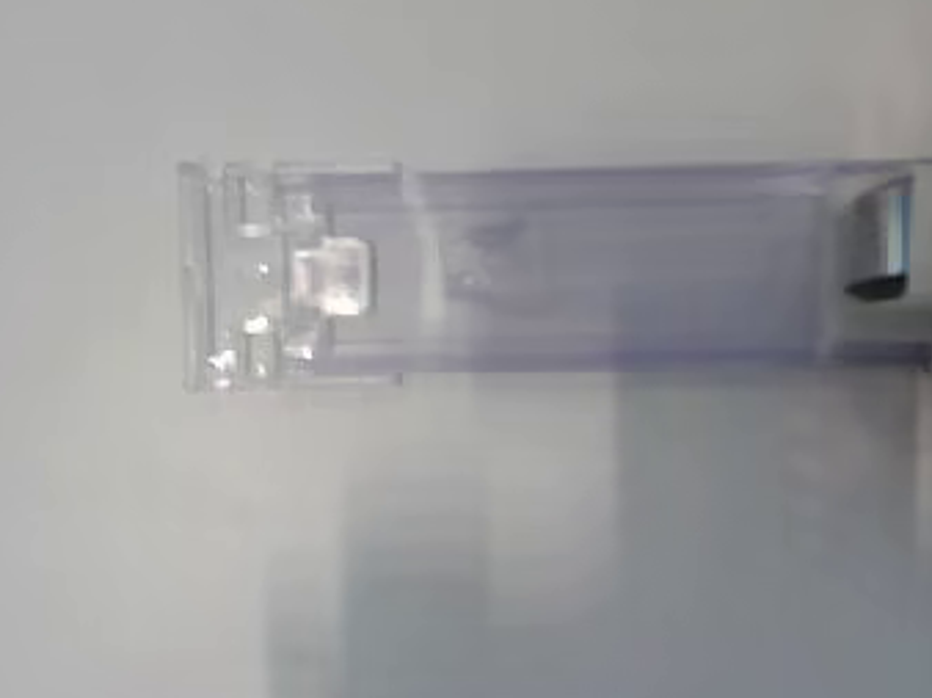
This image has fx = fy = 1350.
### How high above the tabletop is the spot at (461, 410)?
Around 0.0 inches

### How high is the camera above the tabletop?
Around 9.3 inches

